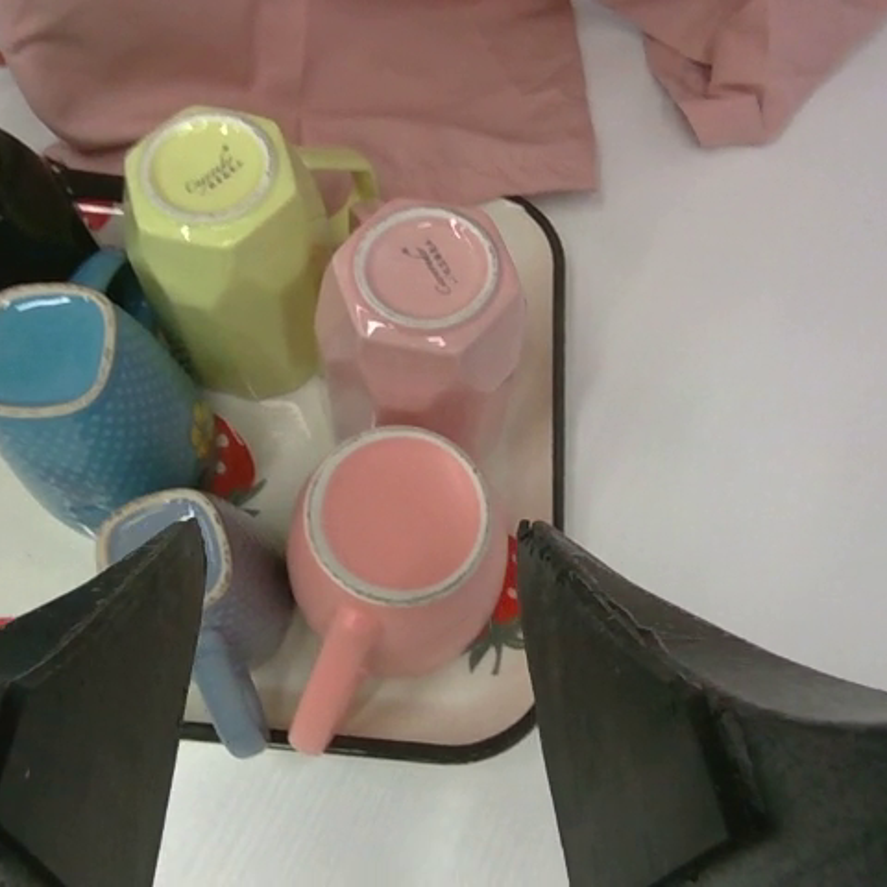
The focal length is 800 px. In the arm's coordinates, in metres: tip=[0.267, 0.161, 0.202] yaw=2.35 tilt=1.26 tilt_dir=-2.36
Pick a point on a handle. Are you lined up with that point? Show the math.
Handle: pixel (355, 629)
Going straight down, the gripper lands at: (364, 617)
Gap right in the image ≈ -0.003 m
Gap up in the image ≈ -0.003 m
Image right, in the arm's axes = (cos(yaw), sin(yaw)) = (cos(2.35), sin(2.35)) = (-0.703, 0.711)
Image up, in the arm's axes = (-sin(yaw), cos(yaw)) = (-0.711, -0.703)
Move = gap right * image right + gap up * image up = -0.003 * (-0.703, 0.711) + (-0.003) * (-0.711, -0.703) = (0.004, 0.000) m
New position = tip + move = (0.267, 0.161) + (0.004, 0.000) = (0.271, 0.161) m
Distance to move = sqrt(0.004^2 + 0.000^2) = 0.004 m
Lined up (within 0.02 m)? 0.004 < 0.02, so yes
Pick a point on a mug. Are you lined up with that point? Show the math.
Mug: pixel (400, 534)
Going straight down, the gripper lands at: (364, 617)
Gap right in the image ≈ 0.011 m
Gap up in the image ≈ 0.024 m
Image right, in the arm's axes = (cos(yaw), sin(yaw)) = (cos(2.35), sin(2.35)) = (-0.703, 0.711)
Image up, in the arm's axes = (-sin(yaw), cos(yaw)) = (-0.711, -0.703)
Move = gap right * image right + gap up * image up = 0.011 * (-0.703, 0.711) + 0.024 * (-0.711, -0.703) = (-0.025, -0.009) m
New position = tip + move = (0.267, 0.161) + (-0.025, -0.009) = (0.242, 0.152) m
Distance to move = sqrt((-0.025)^2 + (-0.009)^2) = 0.027 m
Lined up (within 0.02 m)? 0.027 >= 0.02, so no
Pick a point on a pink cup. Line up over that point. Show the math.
Pink cup: pixel (420, 313)
Going straight down, the gripper lands at: (364, 617)
Gap right in the image ≈ 0.019 m
Gap up in the image ≈ 0.096 m
Image right, in the arm's axes = (cos(yaw), sin(yaw)) = (cos(2.35), sin(2.35)) = (-0.703, 0.711)
Image up, in the arm's axes = (-sin(yaw), cos(yaw)) = (-0.711, -0.703)
Move = gap right * image right + gap up * image up = 0.019 * (-0.703, 0.711) + 0.096 * (-0.711, -0.703) = (-0.082, -0.054) m
New position = tip + move = (0.267, 0.161) + (-0.082, -0.054) = (0.185, 0.107) m
Distance to move = sqrt((-0.082)^2 + (-0.054)^2) = 0.098 m
Already lined up (within 0.02 m)? 0.098 >= 0.02, so no
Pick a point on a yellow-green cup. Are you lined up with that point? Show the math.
Yellow-green cup: pixel (235, 235)
Going straight down, the gripper lands at: (364, 617)
Gap right in the image ≈ -0.043 m
Gap up in the image ≈ 0.127 m
Image right, in the arm's axes = (cos(yaw), sin(yaw)) = (cos(2.35), sin(2.35)) = (-0.703, 0.711)
Image up, in the arm's axes = (-sin(yaw), cos(yaw)) = (-0.711, -0.703)
Move = gap right * image right + gap up * image up = -0.043 * (-0.703, 0.711) + 0.127 * (-0.711, -0.703) = (-0.060, -0.120) m
New position = tip + move = (0.267, 0.161) + (-0.060, -0.120) = (0.207, 0.041) m
Distance to move = sqrt((-0.060)^2 + (-0.120)^2) = 0.134 m
Lined up (within 0.02 m)? 0.134 >= 0.02, so no
